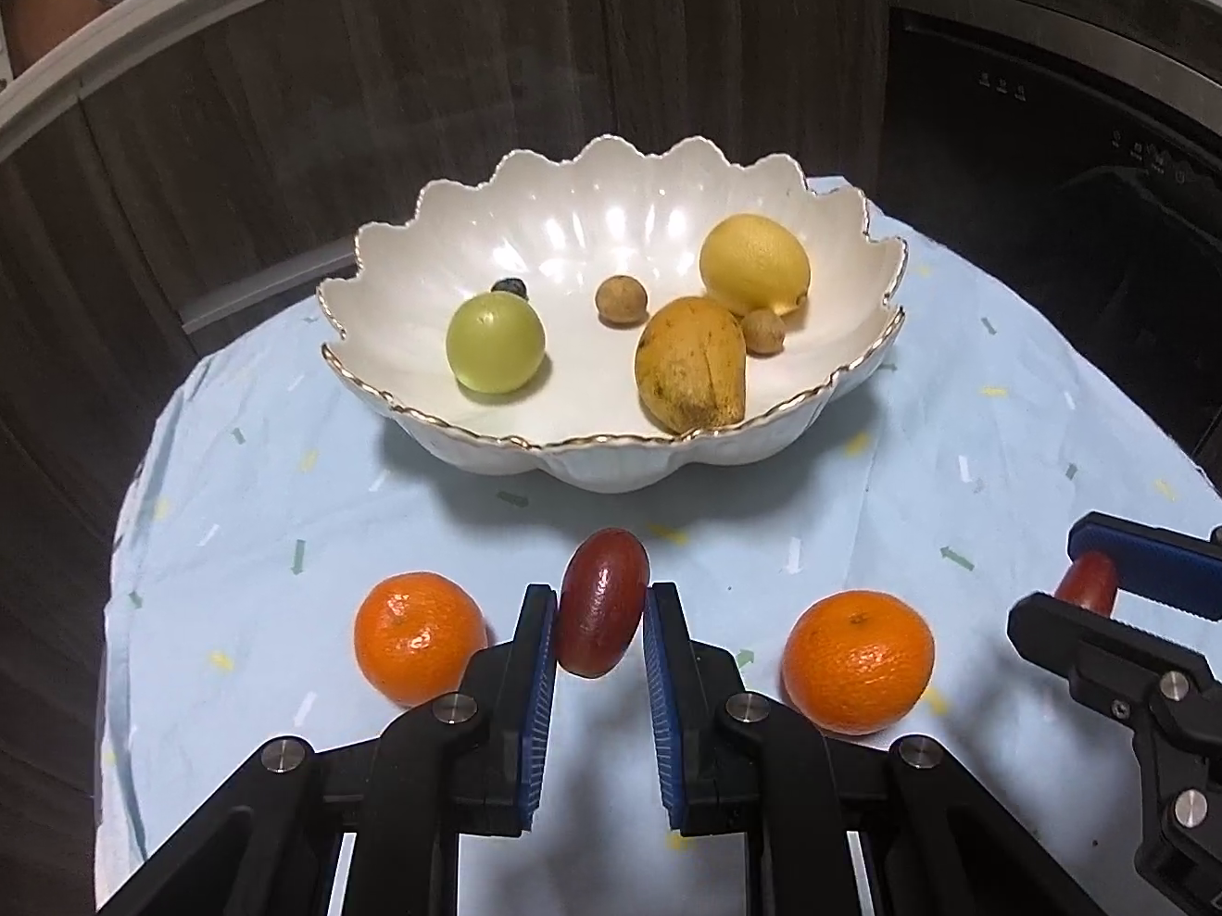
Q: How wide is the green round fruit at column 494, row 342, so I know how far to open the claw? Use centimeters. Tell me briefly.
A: 4.6 centimetres, roughly.
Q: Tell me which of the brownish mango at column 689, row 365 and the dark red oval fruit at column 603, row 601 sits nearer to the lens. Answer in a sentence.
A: The dark red oval fruit sits closer.
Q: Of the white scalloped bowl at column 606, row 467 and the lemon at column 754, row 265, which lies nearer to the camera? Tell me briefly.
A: Closer: the white scalloped bowl
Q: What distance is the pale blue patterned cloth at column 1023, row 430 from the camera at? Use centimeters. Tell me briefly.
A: Around 22.5 centimetres.
